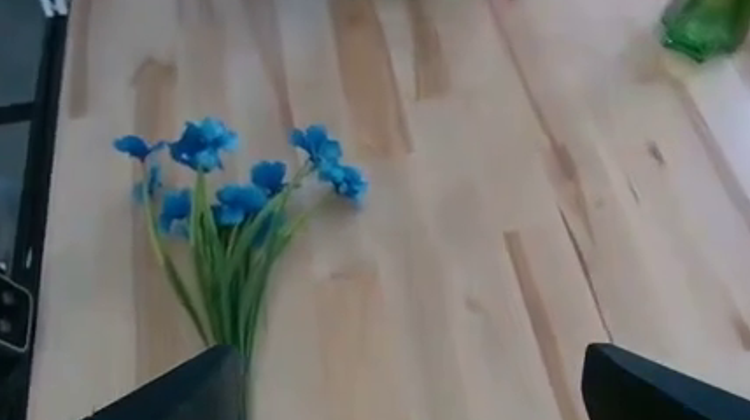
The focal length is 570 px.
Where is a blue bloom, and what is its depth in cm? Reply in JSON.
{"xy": [205, 140], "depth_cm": 34.9}
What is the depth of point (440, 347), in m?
0.353
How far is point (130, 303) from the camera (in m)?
0.376
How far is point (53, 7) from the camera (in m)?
0.509
